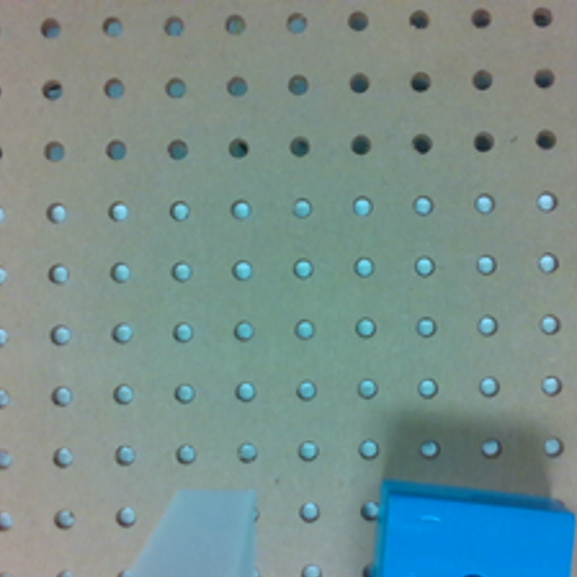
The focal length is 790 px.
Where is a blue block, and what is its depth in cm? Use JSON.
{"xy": [462, 552], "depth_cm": 29.3}
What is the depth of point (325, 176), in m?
0.320
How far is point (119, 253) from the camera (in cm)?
32.0
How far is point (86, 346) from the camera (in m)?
0.321
